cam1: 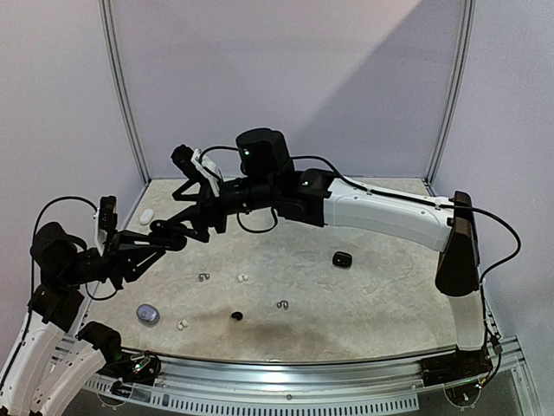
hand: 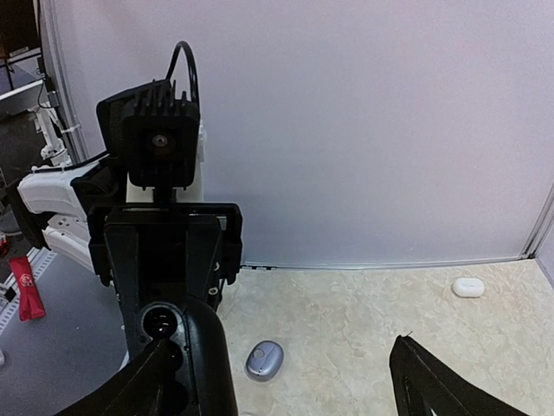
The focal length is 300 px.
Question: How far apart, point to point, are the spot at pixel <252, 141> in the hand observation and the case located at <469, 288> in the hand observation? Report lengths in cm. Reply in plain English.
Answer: I'd say 47.0 cm.

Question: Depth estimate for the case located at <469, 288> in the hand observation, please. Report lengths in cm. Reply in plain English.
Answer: The case located at <469, 288> in the hand observation sits about 45.2 cm away.

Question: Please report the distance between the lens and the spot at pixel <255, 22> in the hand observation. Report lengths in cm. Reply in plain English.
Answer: Close to 36.7 cm.

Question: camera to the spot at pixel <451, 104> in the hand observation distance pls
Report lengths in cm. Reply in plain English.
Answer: I'd estimate 40.6 cm.

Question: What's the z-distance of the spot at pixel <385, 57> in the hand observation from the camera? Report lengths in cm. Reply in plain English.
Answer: The spot at pixel <385, 57> in the hand observation sits about 38.1 cm away.

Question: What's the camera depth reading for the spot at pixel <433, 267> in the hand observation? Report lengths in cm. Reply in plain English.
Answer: About 53.0 cm from the camera.

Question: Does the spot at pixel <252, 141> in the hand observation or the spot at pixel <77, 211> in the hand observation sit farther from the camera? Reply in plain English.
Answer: The spot at pixel <252, 141> in the hand observation lies farther out.

